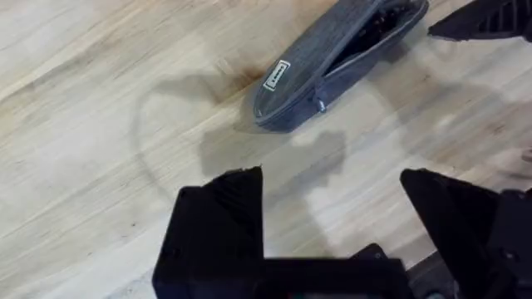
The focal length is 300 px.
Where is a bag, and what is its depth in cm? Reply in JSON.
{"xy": [335, 53], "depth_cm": 30.6}
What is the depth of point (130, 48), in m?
0.372
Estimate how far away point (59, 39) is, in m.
0.361
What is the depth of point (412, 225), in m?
0.452
